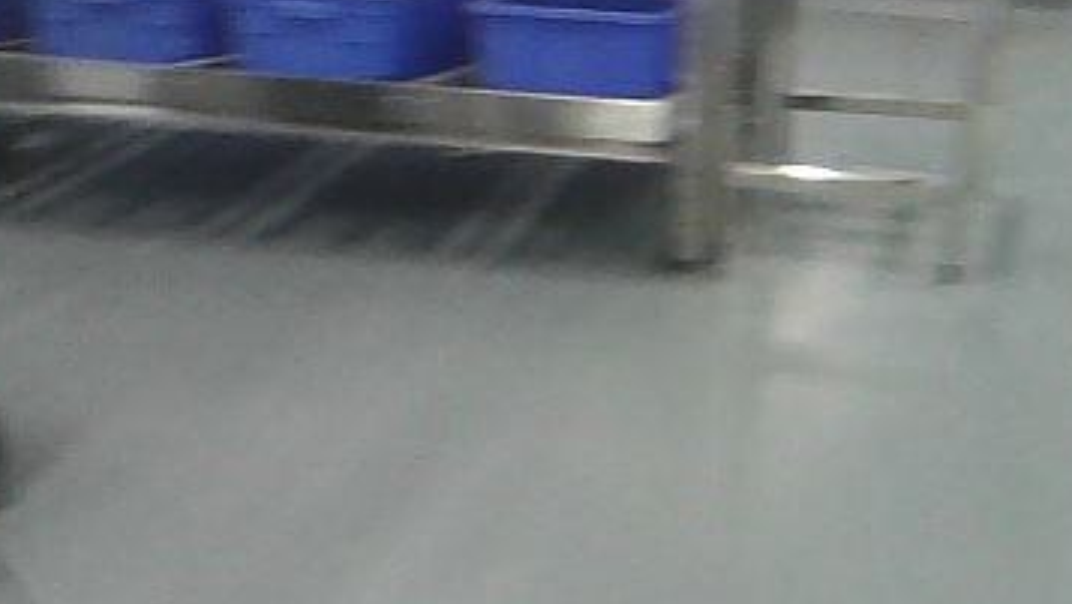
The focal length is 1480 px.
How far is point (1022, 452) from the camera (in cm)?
225.6
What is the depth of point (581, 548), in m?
1.997
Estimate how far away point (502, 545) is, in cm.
200.3
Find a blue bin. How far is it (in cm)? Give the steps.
Pixel: (572, 37)
Edge pixels: (474, 28), (678, 40)
Size in the image = sqrt((678 - 474)^2 + (40 - 28)^2) = 204 px
Real size ≈ 36.0 cm
Depth = focal length * real size / size in the image = 1480 * 36.0 / 204 = 261.2 cm
